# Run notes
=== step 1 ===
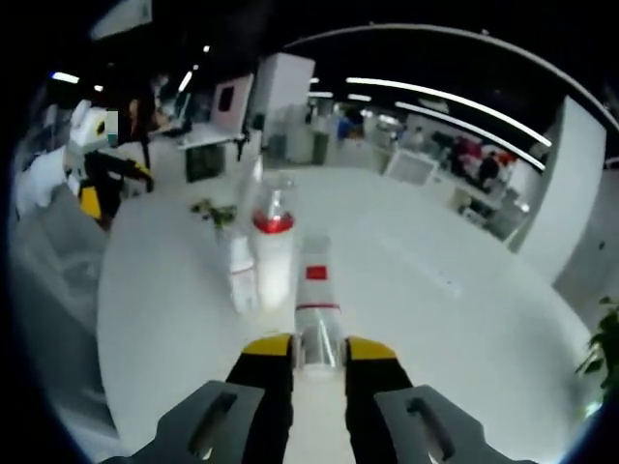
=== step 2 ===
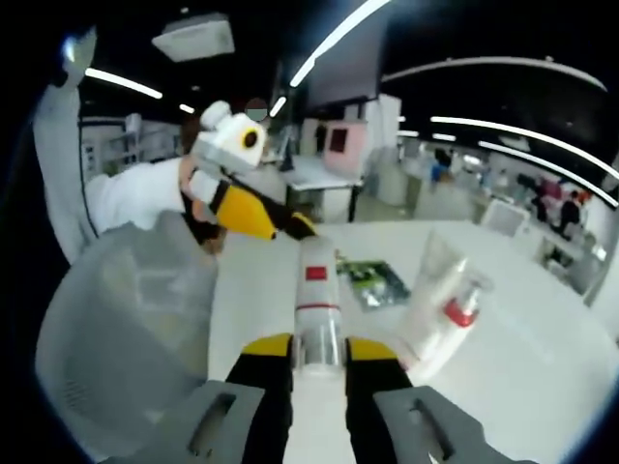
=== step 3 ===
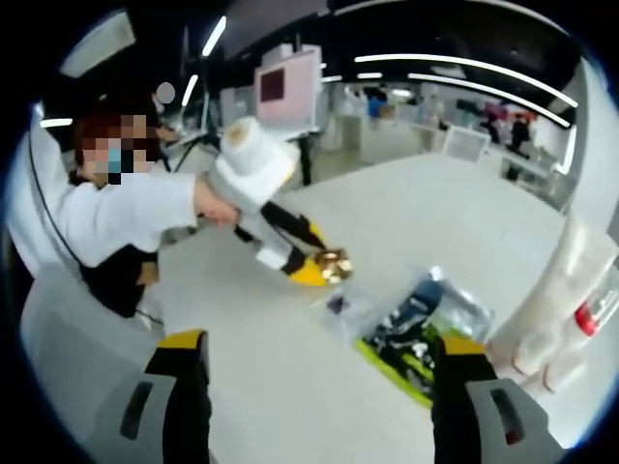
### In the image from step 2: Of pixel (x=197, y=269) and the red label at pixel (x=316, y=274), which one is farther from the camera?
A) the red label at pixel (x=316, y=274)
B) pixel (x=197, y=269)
B)

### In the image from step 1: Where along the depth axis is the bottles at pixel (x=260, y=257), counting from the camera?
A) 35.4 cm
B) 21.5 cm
B)

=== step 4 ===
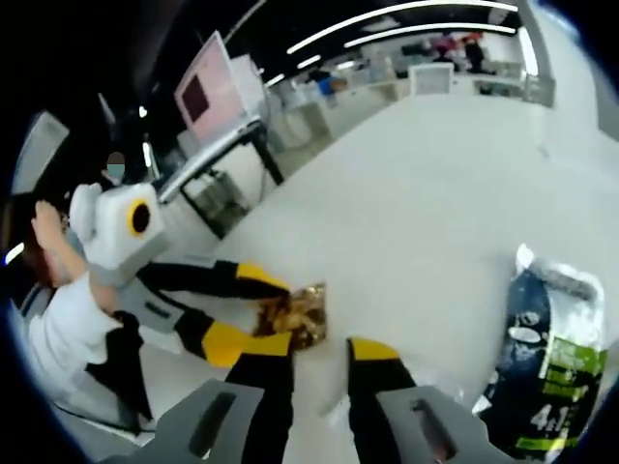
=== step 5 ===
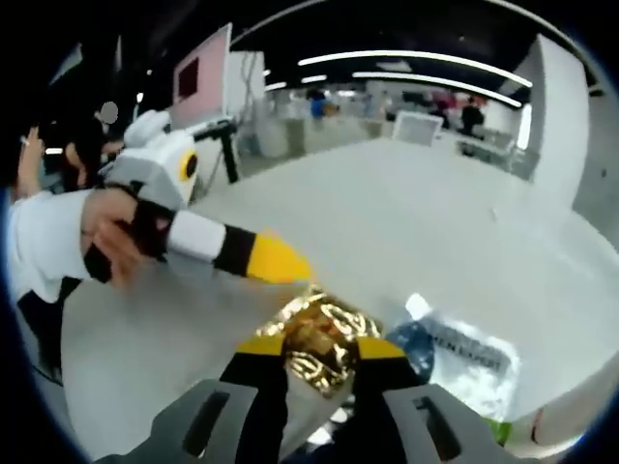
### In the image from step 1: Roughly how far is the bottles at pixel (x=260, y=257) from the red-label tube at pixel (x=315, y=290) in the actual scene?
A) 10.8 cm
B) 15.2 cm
A)

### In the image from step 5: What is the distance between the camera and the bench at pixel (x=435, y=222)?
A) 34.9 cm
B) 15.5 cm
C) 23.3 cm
C)

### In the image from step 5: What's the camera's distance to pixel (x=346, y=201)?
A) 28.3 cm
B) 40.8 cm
A)

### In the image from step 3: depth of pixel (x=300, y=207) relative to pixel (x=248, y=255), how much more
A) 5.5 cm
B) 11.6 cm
B)

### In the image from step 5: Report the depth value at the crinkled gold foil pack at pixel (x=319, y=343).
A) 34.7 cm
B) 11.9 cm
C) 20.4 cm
B)

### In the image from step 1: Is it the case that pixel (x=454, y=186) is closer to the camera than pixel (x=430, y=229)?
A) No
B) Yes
A)

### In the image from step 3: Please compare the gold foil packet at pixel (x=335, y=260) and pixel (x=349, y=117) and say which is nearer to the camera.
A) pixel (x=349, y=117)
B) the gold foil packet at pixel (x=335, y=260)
B)

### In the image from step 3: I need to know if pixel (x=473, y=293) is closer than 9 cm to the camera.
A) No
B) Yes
A)

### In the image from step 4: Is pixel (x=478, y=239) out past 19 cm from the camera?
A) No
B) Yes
A)

